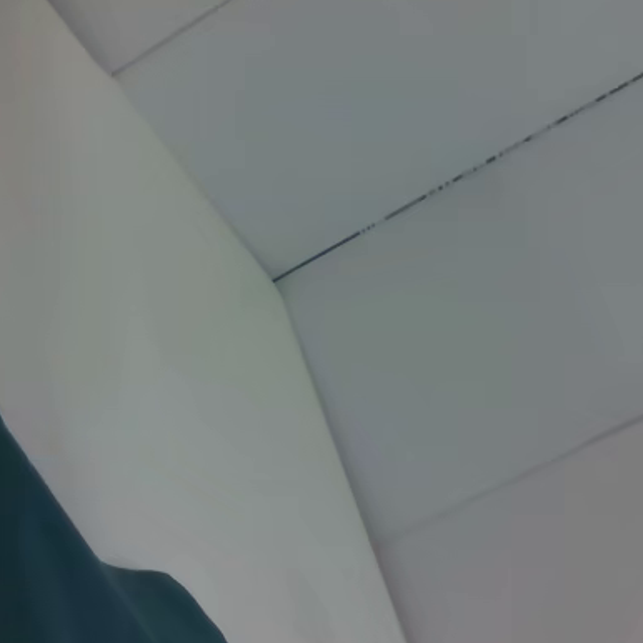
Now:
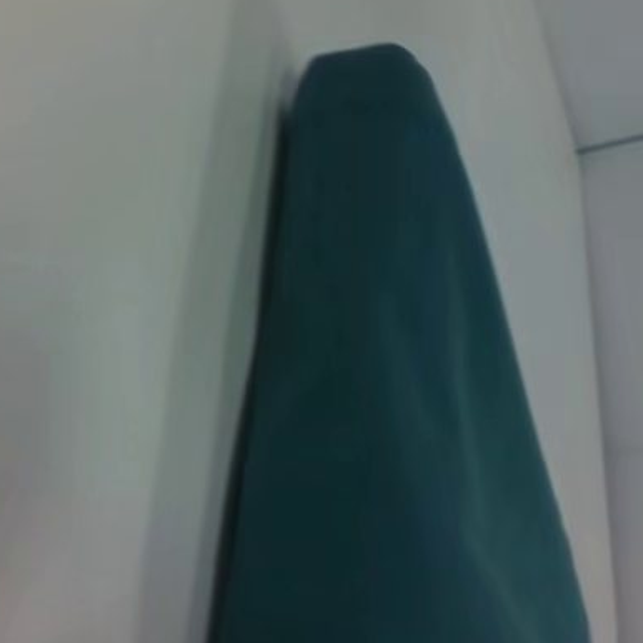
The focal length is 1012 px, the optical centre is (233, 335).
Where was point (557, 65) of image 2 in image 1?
[229, 216]
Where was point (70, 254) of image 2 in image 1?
out of view
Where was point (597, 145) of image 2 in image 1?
[290, 270]
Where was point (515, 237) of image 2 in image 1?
[215, 409]
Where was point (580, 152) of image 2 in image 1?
[276, 280]
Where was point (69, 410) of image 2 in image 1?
out of view
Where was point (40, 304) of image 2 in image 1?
out of view
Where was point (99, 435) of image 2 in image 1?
out of view
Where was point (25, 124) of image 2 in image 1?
out of view
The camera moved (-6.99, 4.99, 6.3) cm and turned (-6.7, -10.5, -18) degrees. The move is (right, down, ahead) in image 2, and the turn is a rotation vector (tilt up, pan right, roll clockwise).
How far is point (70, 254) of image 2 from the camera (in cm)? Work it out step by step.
Same point in image 1: out of view, so can't triangulate
Depth by eye: about 19.2 cm
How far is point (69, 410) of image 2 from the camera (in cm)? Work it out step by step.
Same point in image 1: out of view, so can't triangulate
Depth by eye: about 18.3 cm
